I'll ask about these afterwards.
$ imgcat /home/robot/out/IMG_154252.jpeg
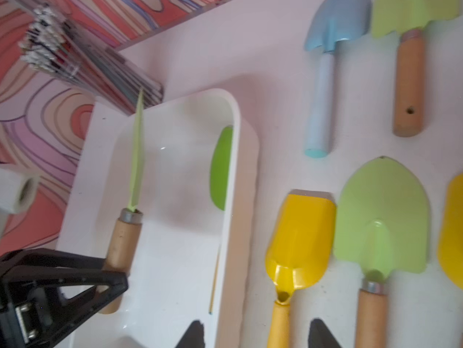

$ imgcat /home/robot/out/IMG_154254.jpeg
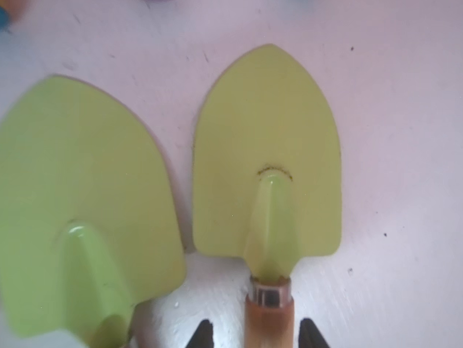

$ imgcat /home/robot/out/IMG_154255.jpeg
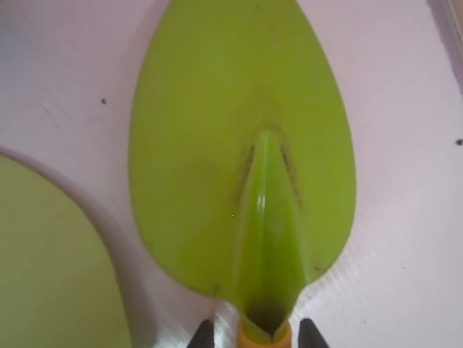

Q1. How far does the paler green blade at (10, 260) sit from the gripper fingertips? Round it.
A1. About 8 centimetres.

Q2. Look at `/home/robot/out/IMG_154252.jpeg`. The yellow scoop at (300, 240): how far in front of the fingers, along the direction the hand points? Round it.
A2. About 14 centimetres.

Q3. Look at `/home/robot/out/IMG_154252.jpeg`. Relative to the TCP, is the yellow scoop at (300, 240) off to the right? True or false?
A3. True.

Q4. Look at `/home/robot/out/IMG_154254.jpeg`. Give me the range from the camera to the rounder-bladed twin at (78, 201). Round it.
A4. About 11 centimetres.

